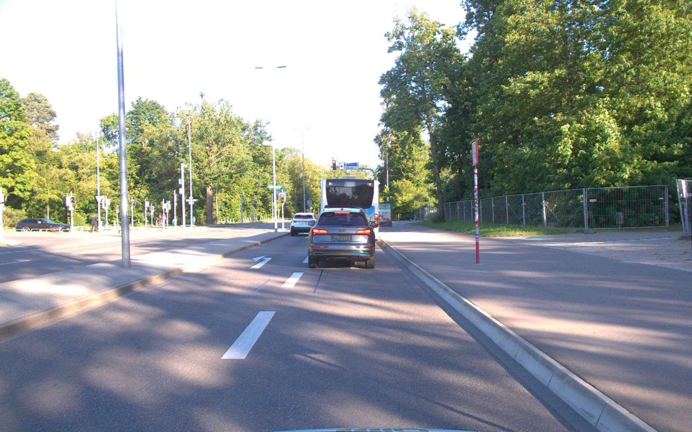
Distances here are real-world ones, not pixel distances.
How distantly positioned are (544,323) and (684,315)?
170 centimetres

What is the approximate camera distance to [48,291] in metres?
10.3

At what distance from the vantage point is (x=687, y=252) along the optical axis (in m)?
14.7

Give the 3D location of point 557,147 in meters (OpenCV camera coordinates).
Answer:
(11.35, -3.45, 32.20)

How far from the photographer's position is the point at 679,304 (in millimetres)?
7975

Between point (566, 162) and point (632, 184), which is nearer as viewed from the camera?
point (632, 184)

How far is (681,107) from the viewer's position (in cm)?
2944

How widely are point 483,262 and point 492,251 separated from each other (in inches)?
148

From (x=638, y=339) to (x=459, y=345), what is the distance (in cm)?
192

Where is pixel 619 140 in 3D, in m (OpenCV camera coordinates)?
(12.98, -3.35, 28.24)

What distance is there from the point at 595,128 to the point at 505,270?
19951mm

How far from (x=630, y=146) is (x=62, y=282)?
28269 mm

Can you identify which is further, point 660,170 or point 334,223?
point 660,170

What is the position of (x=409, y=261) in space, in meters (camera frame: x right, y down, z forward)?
(1.71, 1.38, 17.10)

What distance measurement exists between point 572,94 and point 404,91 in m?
22.1

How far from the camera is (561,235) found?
84.5 feet

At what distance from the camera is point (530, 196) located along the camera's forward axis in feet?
121

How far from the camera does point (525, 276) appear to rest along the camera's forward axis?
1189 centimetres

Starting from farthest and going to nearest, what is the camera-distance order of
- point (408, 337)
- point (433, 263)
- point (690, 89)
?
point (690, 89) > point (433, 263) > point (408, 337)

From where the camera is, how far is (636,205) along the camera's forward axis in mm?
28854

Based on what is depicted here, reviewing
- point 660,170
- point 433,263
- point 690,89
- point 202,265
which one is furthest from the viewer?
point 690,89

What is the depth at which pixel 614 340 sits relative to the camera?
6.09m

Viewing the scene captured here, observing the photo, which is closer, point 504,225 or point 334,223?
point 334,223
